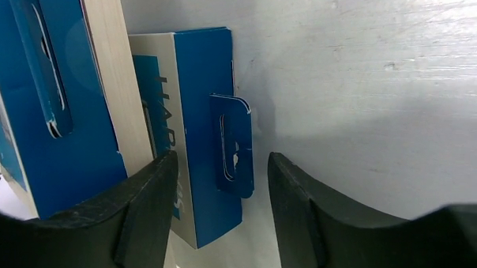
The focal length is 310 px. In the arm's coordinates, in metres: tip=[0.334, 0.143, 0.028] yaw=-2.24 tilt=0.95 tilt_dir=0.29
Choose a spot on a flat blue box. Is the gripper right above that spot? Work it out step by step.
Flat blue box: at (200, 131)
Where the gripper would land: (223, 150)
Gap right in the picture ≈ -0.007 m
Gap up in the picture ≈ 0.010 m
Picture right, in the arm's axes = (cos(yaw), sin(yaw)) = (cos(-2.24), sin(-2.24)) = (-0.620, -0.784)
Picture up, in the arm's axes = (-sin(yaw), cos(yaw)) = (0.784, -0.620)
Move = gap right * picture right + gap up * picture up = -0.007 * (-0.620, -0.784) + 0.010 * (0.784, -0.620) = (0.012, -0.001) m
New position = tip + move = (0.334, 0.143) + (0.012, -0.001) = (0.346, 0.142) m
Distance to move = sqrt(0.012^2 + (-0.001)^2) = 0.012 m
Lined up (within 0.02 m)? 0.012 < 0.02, so yes
